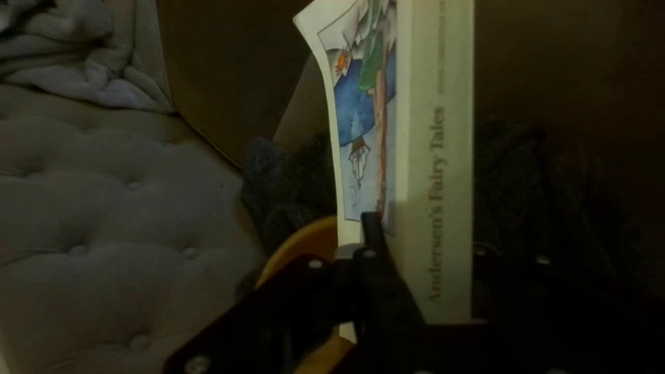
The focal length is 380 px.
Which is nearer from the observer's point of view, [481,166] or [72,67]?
[481,166]

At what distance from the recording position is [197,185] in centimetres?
63.8

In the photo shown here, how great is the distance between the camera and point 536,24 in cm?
35.2

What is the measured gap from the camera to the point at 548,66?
34.8 cm

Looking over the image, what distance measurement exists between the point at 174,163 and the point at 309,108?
282mm

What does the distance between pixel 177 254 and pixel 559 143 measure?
0.471 meters

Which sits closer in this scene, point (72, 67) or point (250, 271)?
point (250, 271)

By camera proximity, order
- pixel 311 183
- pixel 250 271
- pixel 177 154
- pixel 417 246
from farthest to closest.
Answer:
pixel 177 154 > pixel 250 271 > pixel 311 183 > pixel 417 246

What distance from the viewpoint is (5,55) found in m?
0.694

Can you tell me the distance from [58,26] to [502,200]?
0.827m

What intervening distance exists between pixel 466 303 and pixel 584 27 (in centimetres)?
32.2

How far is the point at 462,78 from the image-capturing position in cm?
11.5

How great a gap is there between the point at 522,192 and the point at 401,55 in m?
0.215

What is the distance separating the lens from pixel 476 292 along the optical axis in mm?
115

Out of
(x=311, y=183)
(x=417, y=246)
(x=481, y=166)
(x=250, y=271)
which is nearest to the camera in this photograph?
(x=417, y=246)

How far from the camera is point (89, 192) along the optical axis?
574mm

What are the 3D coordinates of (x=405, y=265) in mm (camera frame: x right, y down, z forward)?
(22, 24, 120)

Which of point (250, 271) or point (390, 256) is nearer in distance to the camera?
point (390, 256)

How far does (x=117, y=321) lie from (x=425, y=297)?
45.0 cm

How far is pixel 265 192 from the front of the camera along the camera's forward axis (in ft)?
1.570

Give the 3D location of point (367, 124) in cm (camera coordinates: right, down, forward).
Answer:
(1.5, -3.1, 18.0)

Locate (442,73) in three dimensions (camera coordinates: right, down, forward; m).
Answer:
(0.032, -0.035, 0.115)

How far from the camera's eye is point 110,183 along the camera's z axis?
0.599m
